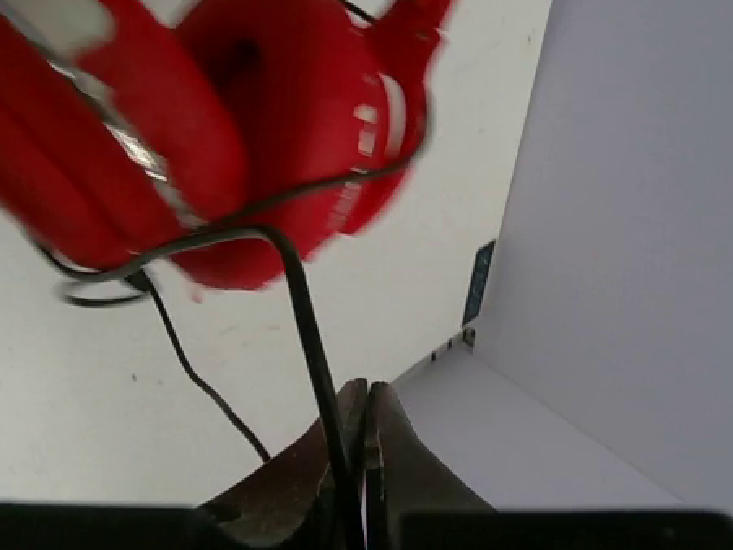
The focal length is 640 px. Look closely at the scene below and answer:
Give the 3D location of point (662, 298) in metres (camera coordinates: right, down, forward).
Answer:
(0.269, 0.021, 0.566)

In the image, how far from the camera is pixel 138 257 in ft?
0.506

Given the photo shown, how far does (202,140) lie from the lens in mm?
147

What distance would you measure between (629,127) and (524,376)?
0.322 m

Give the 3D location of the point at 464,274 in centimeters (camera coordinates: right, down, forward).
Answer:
(10.1, 0.0, 65.6)

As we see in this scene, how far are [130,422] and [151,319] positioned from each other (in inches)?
3.10

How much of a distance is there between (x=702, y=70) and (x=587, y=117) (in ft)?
0.334

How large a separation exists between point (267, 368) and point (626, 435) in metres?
0.406

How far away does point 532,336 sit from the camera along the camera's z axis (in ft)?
2.300

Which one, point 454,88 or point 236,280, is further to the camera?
point 454,88

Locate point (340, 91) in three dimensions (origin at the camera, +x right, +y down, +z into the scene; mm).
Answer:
(-6, -46, 162)

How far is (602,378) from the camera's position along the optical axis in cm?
65.5

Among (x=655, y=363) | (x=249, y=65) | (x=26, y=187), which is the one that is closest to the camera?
(x=26, y=187)

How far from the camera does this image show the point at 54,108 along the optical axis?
130 millimetres

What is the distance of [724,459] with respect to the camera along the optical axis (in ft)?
1.930

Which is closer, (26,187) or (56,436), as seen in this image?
(26,187)

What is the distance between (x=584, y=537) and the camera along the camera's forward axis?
0.106ft

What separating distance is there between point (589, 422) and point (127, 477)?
1.591 ft

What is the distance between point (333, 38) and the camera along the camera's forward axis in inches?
6.40

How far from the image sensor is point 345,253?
0.487 metres

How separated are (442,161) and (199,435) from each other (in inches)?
11.24

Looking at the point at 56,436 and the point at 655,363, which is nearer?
the point at 56,436

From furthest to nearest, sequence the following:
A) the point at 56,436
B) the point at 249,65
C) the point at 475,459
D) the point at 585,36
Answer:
the point at 475,459 → the point at 585,36 → the point at 56,436 → the point at 249,65
